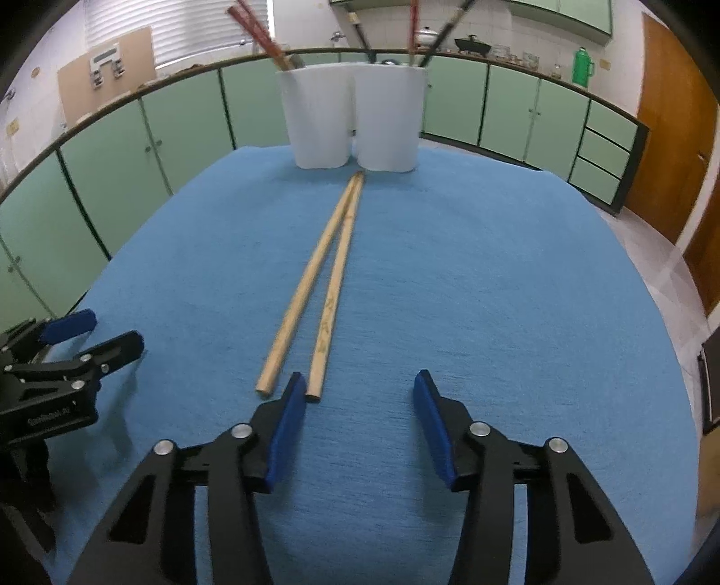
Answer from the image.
- closest to lens, the point at (335, 483) or the white two-lobed holder near (351, 117): the point at (335, 483)
- the point at (408, 108) observed depth: 21.3 cm
- distance from camera to the point at (328, 460): 10.4 cm
- deeper of the point at (155, 209) and the point at (249, 397): the point at (155, 209)
- range to the point at (211, 176): 31.5 cm
- the point at (186, 306) distance to camera: 16.2 cm
